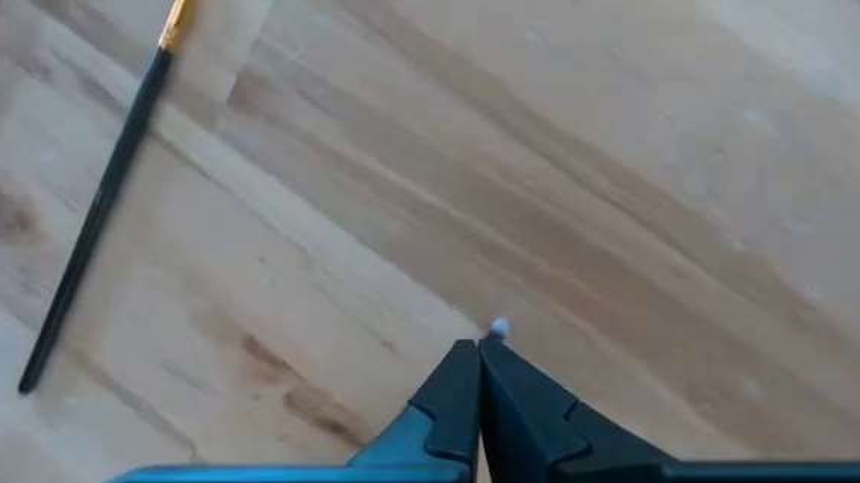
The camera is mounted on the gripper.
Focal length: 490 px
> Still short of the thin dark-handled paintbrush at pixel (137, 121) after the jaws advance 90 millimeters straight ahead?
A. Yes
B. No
B
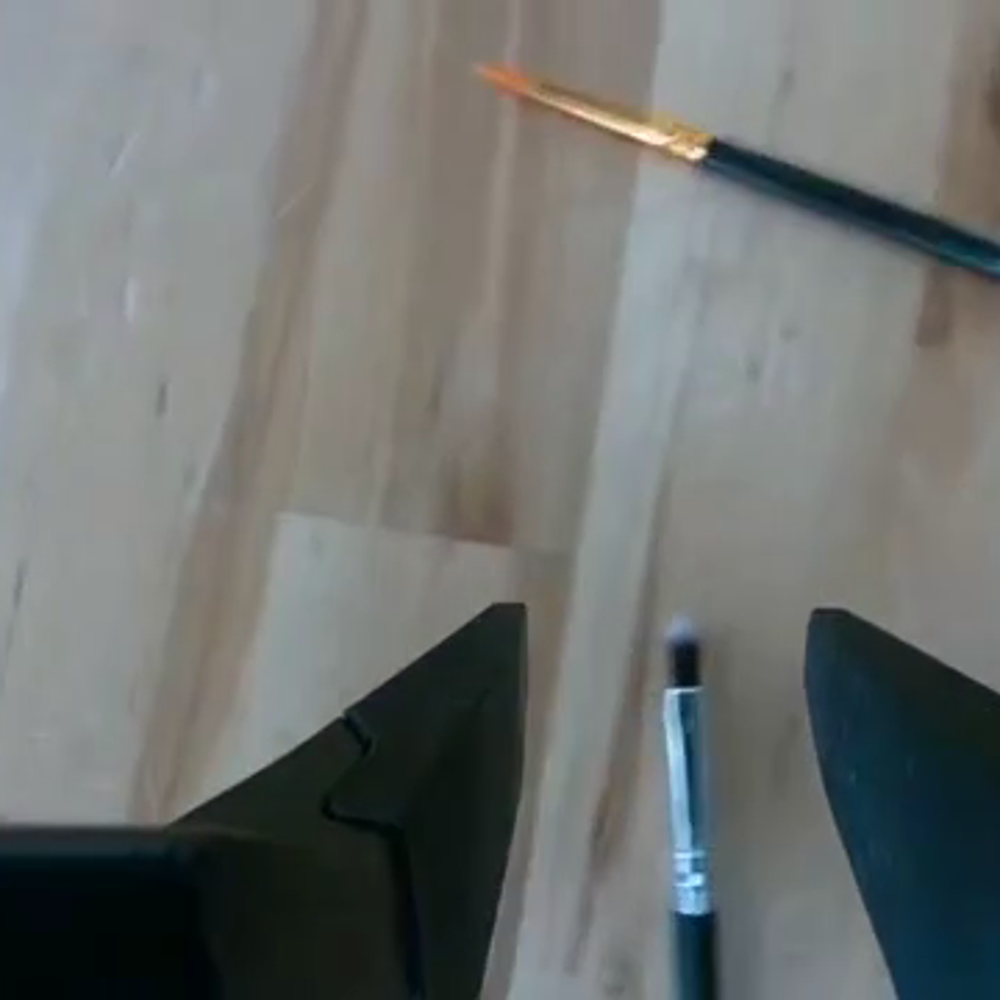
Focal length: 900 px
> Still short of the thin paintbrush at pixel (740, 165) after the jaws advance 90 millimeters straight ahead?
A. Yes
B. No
B
